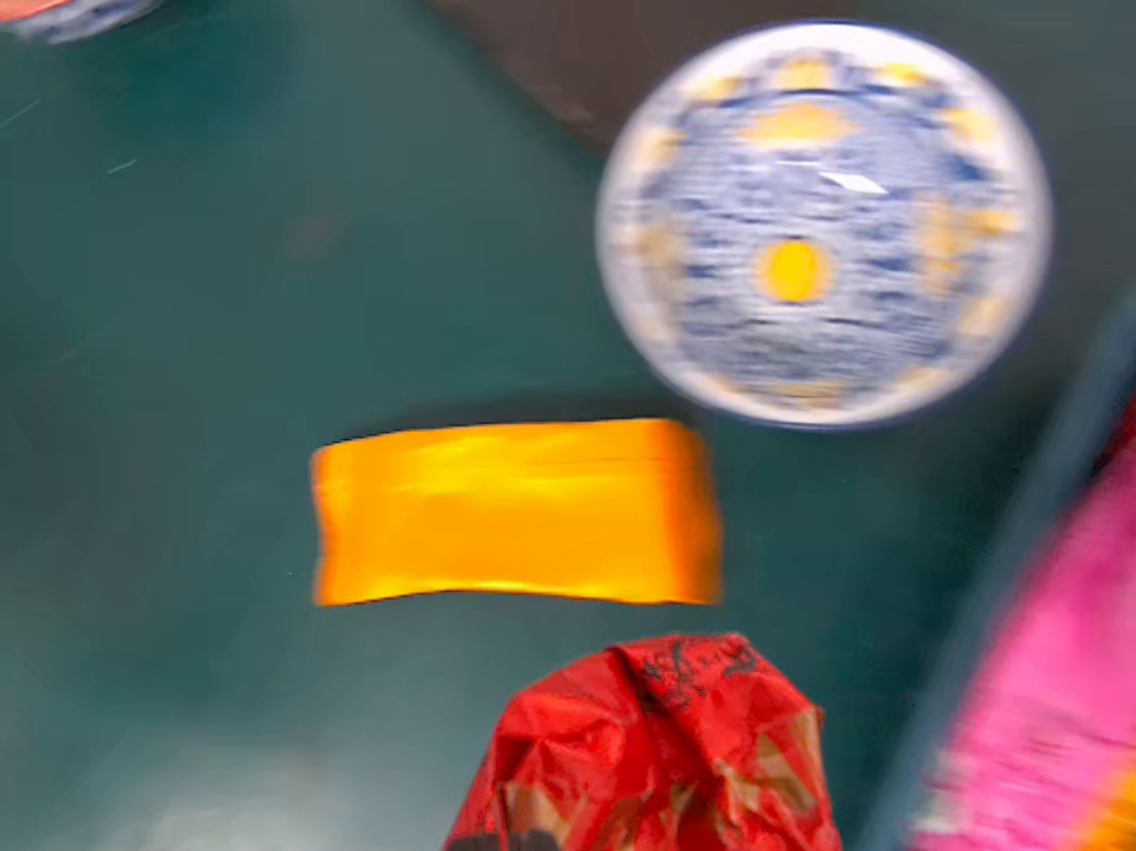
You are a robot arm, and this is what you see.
- Planning a pinch grasp on the blue-patterned bowl at x=825, y=190: how wide is it, in mm? Reply in plain English.
- The blue-patterned bowl at x=825, y=190: about 127 millimeters.
- Give an estimate of the distance between the magenta bag at x=1077, y=681 and the blue-patterned bowl at x=825, y=190. Measure in mm. Reply in plain English.
- That's roughly 157 millimeters.
